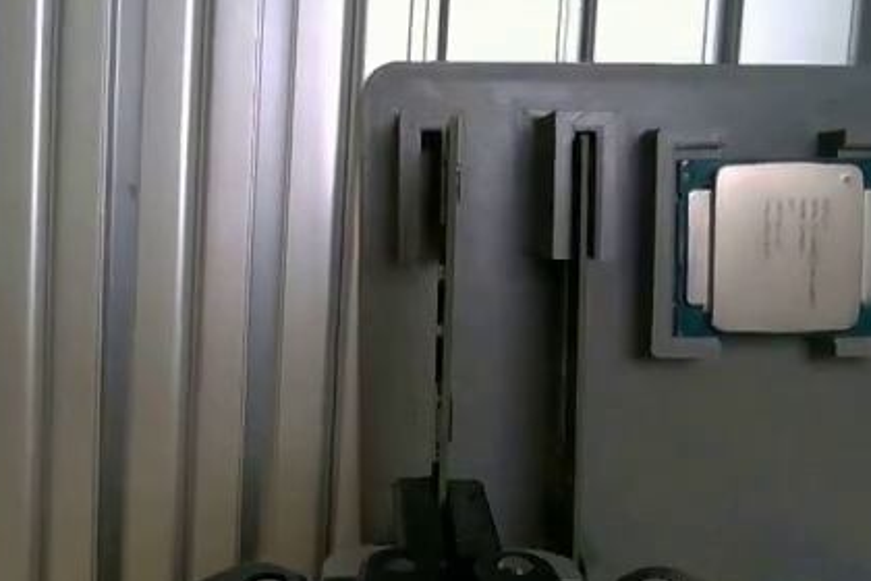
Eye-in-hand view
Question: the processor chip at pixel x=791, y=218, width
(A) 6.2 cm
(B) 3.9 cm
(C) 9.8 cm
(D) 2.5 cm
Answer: (B)

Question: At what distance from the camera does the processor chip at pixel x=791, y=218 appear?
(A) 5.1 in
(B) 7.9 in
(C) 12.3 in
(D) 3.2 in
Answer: (B)

